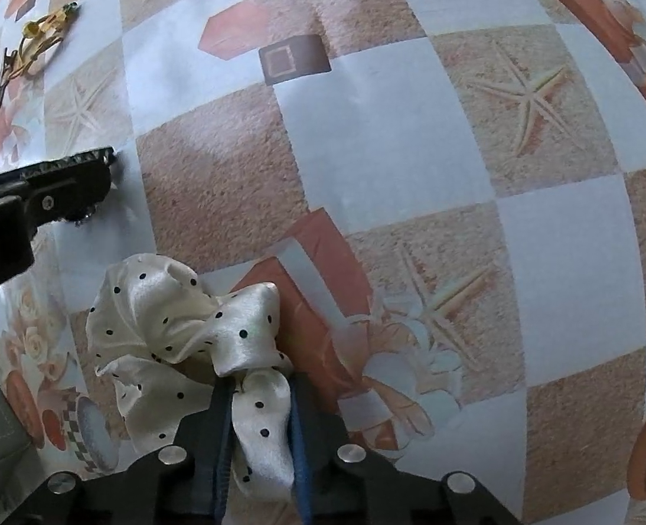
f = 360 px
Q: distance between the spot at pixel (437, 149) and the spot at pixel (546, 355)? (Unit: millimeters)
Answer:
81 millimeters
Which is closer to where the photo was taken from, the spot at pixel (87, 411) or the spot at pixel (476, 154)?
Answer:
The spot at pixel (476, 154)
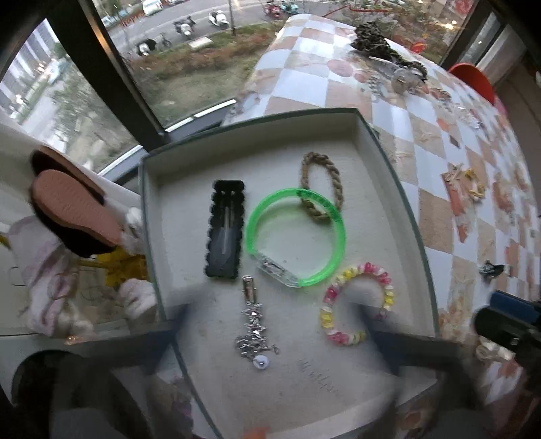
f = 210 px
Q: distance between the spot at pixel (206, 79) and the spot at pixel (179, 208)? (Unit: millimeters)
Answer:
1659 millimeters
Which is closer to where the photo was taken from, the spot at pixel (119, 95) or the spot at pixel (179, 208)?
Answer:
The spot at pixel (179, 208)
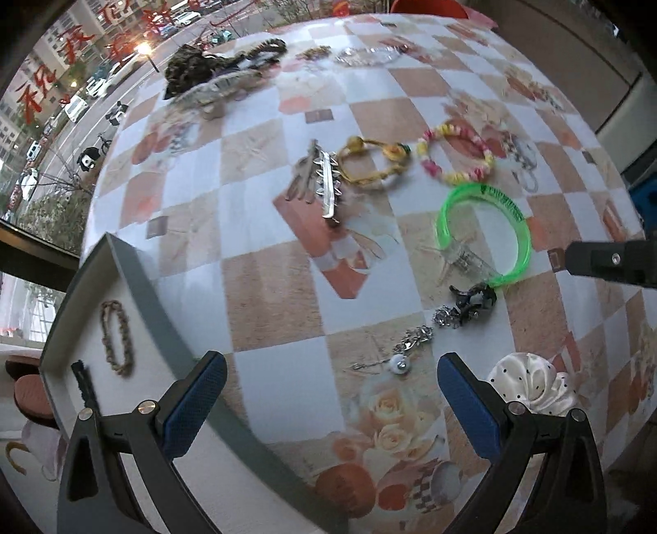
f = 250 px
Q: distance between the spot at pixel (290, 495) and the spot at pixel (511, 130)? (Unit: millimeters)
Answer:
365 millimeters
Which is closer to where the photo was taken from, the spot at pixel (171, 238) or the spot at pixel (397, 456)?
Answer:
The spot at pixel (397, 456)
